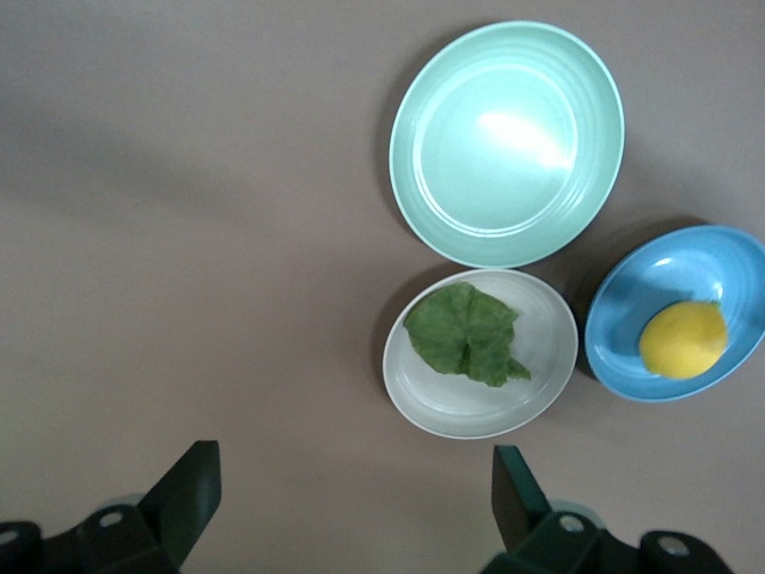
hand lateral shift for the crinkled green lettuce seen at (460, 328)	Right: 3.2 in.
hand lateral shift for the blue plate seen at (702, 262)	Right: 12.7 in.
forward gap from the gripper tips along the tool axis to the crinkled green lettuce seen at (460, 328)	11.1 in.
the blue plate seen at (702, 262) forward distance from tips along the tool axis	11.8 in.
